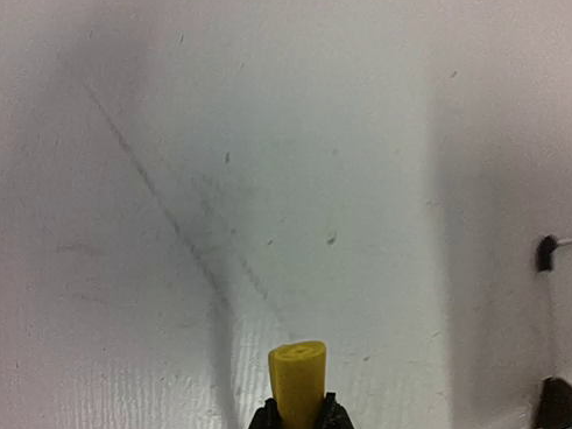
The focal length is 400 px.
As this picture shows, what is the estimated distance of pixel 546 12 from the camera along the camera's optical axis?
266 millimetres

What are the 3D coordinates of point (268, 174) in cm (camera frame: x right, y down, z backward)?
(-0.8, -1.9, -18.6)

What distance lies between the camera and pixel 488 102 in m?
0.23

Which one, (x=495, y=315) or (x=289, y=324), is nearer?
(x=289, y=324)

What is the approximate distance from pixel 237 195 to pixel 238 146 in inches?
0.91

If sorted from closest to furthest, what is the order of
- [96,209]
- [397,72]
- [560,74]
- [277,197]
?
[96,209], [277,197], [397,72], [560,74]

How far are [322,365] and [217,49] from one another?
160 mm

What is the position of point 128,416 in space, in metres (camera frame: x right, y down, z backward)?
(-0.074, 0.093, -0.158)

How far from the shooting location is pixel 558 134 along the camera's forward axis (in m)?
0.25

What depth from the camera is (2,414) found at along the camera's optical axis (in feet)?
0.46

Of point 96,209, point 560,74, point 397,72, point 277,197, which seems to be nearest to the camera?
point 96,209

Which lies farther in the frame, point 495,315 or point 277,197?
point 495,315

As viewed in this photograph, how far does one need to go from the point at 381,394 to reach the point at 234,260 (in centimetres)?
10.6

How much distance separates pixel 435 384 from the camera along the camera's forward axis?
0.20 meters

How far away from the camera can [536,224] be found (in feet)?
0.77

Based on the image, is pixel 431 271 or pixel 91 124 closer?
pixel 91 124

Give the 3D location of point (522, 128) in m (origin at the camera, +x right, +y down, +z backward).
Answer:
(0.164, -0.060, -0.238)

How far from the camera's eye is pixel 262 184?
18.5cm

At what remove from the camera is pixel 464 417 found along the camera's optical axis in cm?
20.6

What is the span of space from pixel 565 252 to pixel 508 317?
7.8cm

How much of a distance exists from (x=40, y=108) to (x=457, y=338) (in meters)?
0.25

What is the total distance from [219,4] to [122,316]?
161mm

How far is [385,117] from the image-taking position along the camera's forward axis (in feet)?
0.68
